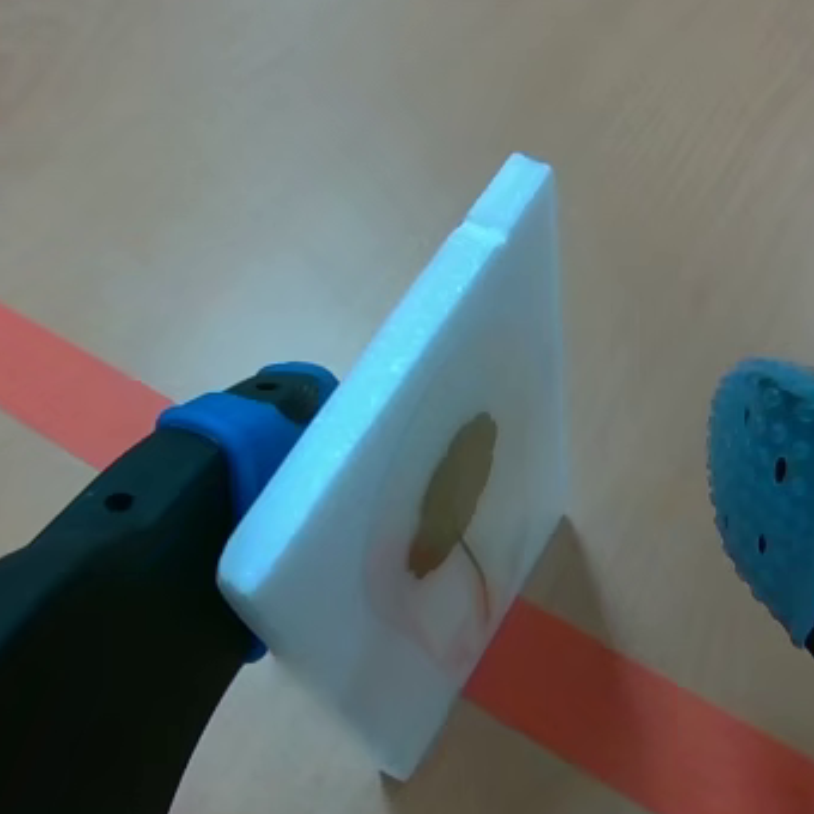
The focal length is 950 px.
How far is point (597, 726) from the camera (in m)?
0.146
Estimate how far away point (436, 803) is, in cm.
14.1
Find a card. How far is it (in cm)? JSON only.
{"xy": [441, 381], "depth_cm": 9.8}
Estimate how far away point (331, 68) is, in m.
0.234
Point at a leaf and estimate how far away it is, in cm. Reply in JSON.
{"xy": [458, 482], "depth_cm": 11.3}
